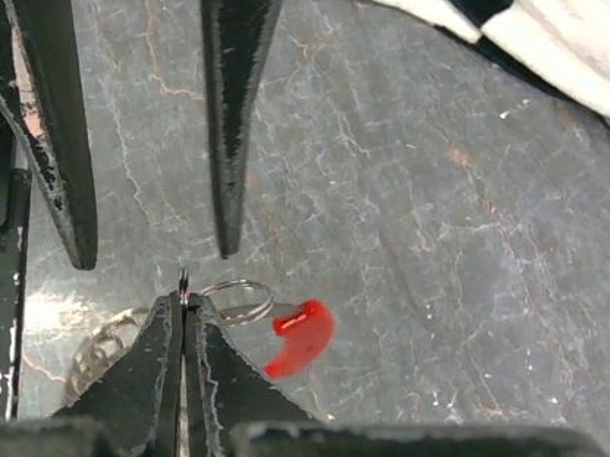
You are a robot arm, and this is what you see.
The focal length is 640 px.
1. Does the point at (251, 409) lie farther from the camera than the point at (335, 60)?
No
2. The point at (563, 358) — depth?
Approx. 48.5cm
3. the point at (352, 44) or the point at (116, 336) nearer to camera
The point at (116, 336)
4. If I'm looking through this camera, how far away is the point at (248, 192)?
Approx. 48.1cm
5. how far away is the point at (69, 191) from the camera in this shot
Approx. 12.9cm
